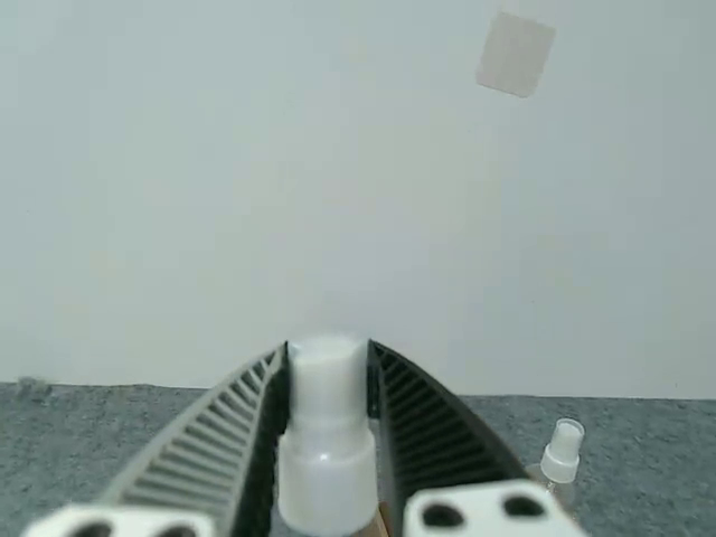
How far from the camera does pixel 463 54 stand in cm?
43.5

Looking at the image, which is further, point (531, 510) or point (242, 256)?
point (242, 256)

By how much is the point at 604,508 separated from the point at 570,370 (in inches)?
7.10

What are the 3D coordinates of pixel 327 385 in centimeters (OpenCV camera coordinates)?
(-0.5, 2.7, 11.6)

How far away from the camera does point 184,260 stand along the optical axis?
487 millimetres

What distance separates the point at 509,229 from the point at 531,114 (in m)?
0.113

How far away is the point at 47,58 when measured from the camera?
1.342ft

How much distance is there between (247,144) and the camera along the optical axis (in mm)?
454

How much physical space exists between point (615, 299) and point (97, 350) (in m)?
0.547

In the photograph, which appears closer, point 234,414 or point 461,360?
point 234,414

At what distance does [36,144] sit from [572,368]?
596mm

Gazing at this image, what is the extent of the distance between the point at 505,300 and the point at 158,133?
382 mm

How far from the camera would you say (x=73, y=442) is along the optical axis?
0.414 m

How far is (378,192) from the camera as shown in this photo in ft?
1.592

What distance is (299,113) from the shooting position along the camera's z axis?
446 mm

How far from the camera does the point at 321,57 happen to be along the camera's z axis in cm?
42.7

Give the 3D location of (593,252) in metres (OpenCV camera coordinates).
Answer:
(0.256, -0.013, 0.533)

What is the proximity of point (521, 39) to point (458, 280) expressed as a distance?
23.3 cm

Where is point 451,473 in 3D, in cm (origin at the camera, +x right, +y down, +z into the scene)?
(1.6, 3.3, 8.0)

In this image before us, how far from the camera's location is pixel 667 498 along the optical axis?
1.539 feet
